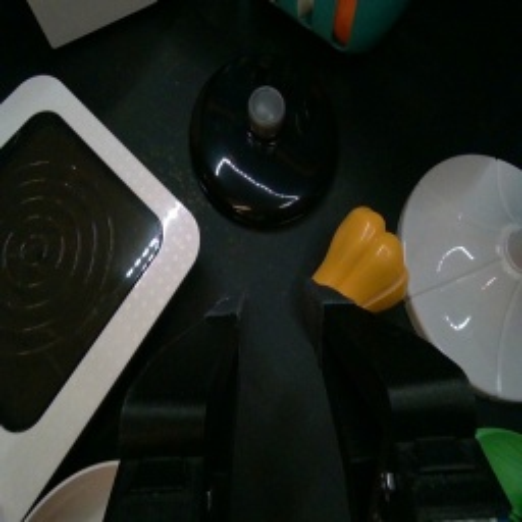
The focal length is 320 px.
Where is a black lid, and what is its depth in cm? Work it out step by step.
Location: (266, 143)
Endpoints: (190, 142), (335, 142)
Size in the image = 335 - 190 = 145 px
Actual size ≈ 10.6 cm
Distance from the camera = focal length × actual size / size in the image = 320 × 10.6 / 145 = 23.4 cm
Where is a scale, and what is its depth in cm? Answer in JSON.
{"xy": [72, 225], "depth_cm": 18.8}
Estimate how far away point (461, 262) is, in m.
0.216
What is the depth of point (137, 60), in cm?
26.3
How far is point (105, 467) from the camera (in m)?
0.163
